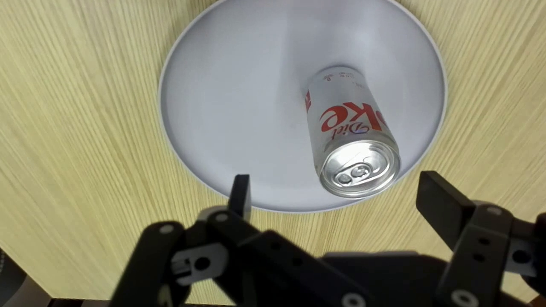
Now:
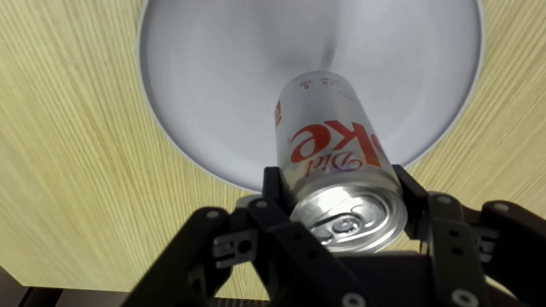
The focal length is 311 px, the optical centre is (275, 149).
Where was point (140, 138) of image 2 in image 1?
[160, 165]
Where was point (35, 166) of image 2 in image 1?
[69, 191]
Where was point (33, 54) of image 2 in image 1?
[72, 101]
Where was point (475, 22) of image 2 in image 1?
[439, 66]
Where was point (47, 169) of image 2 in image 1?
[79, 193]
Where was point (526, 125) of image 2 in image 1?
[498, 145]
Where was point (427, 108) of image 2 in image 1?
[407, 134]
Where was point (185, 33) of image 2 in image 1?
[198, 82]
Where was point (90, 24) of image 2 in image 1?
[119, 76]
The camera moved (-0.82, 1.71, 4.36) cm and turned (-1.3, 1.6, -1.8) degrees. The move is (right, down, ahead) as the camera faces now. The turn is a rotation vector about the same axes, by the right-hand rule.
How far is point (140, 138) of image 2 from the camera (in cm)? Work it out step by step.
Match in image 1: (160, 165)
Lens distortion: small
Corrected for the turn = (160, 165) rotated by (1.3, -1.6, 1.8) degrees = (150, 154)
Parallax in y = 154 - 138 = 16 px
Pixels from centre = 154 - 149 = 5 px
Depth = (focal length × move down - pixels from centre × move ahead) / parallax = (311 × 1.71 - 5 × 4.36) / 16 = (531.81 - 21.8) / 16 = 510.01 / 16 = 31.9 cm
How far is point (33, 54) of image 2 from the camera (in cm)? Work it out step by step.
Match in image 1: (72, 101)
Lens distortion: small
Corrected for the turn = (72, 101) rotated by (1.3, -1.6, 1.8) degrees = (60, 86)
Parallax in y = 86 - 54 = 32 px
Pixels from centre = 86 - 149 = -63 px
Depth = (focal length × move down - pixels from centre × move ahead) / parallax = (311 × 1.71 - (-63) × 4.36) / 32 = (531.81 - (-274.68)) / 32 = 806.49 / 32 = 25.2 cm
